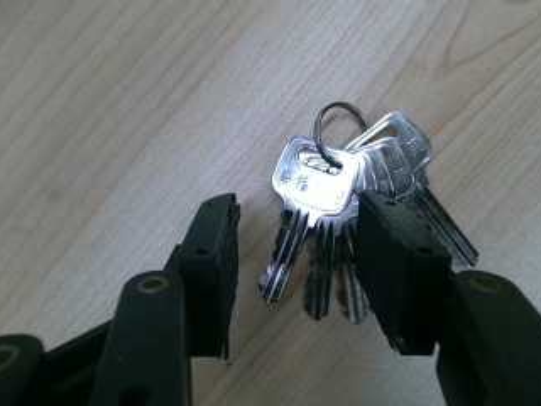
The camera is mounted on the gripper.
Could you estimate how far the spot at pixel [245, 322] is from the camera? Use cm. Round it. 12 centimeters
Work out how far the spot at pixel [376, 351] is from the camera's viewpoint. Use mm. 114 millimeters
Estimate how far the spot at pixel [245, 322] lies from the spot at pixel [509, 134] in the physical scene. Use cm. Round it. 10 centimeters
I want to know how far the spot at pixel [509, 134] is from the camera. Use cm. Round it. 11 centimeters
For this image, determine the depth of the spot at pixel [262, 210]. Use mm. 117 millimeters
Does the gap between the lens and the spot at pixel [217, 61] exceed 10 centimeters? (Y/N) Y
